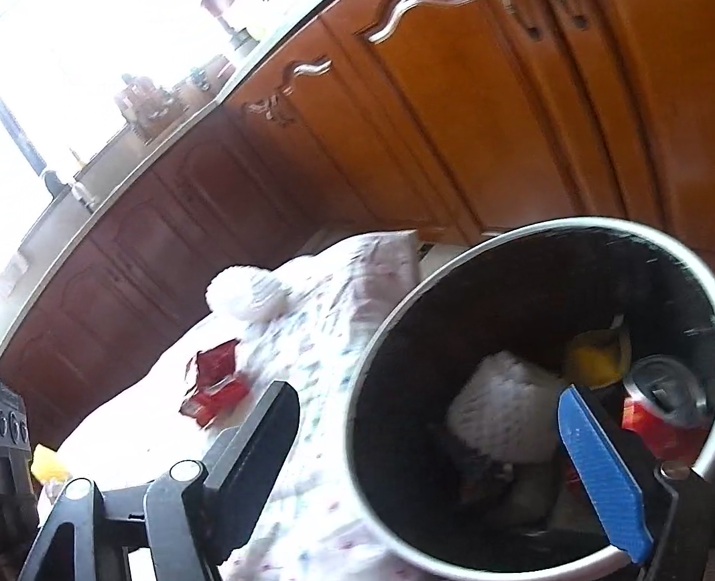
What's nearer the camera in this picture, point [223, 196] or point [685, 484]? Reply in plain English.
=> I'd say point [685, 484].
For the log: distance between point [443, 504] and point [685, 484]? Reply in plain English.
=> Around 19cm, point to point.
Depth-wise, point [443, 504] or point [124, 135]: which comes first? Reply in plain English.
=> Closer: point [443, 504]
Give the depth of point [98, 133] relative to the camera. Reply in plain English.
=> Close to 164cm.
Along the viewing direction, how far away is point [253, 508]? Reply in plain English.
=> About 8cm.
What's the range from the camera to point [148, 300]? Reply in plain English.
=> Looks like 145cm.
